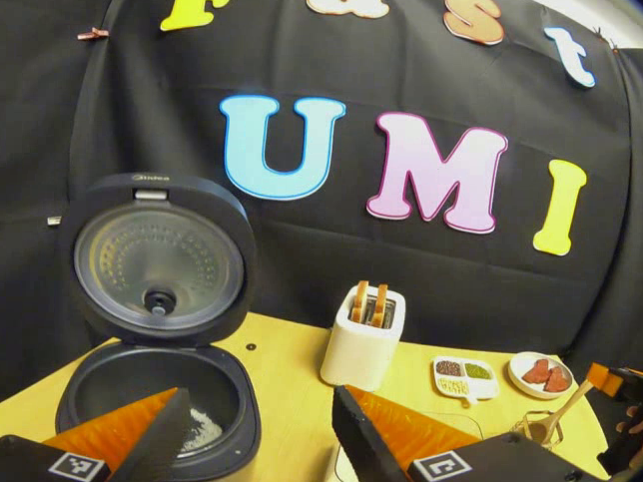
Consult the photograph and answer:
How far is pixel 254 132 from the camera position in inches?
29.84

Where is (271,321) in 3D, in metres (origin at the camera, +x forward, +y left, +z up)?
(0.776, 0.123, -0.233)

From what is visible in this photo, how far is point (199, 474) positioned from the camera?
20.1cm

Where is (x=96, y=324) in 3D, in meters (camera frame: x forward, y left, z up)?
(0.331, 0.291, -0.128)

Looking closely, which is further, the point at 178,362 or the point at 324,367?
the point at 324,367

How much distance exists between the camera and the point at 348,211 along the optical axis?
2.535ft

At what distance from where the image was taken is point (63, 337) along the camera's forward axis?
733 mm

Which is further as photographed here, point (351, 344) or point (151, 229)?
point (351, 344)

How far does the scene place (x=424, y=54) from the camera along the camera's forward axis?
673mm

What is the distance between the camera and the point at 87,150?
29.60 inches

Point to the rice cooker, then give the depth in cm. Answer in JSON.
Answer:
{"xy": [233, 394], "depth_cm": 33.4}

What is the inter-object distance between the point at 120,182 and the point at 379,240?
2.039ft

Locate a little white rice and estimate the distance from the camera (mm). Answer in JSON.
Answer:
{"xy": [203, 428], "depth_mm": 347}

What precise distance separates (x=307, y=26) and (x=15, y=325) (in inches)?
50.08

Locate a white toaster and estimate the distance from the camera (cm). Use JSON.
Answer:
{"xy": [363, 340], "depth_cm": 52.1}

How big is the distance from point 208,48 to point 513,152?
0.891 m

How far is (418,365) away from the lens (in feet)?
2.163

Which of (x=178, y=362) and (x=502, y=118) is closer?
(x=178, y=362)

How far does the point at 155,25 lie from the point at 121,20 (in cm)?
16.9

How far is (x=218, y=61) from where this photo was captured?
2.383ft
